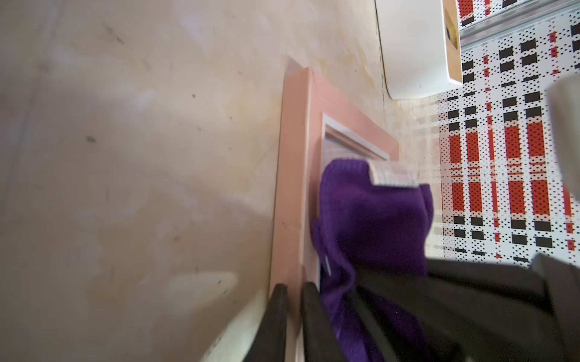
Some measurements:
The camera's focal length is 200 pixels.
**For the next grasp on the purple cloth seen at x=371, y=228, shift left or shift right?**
Right

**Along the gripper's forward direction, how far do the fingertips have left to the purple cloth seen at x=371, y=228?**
1.9 cm

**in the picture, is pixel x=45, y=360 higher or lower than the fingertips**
Lower

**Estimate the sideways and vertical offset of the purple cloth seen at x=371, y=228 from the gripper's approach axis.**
Right 4.1 cm and up 2.1 cm

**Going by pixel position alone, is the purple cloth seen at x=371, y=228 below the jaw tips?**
No

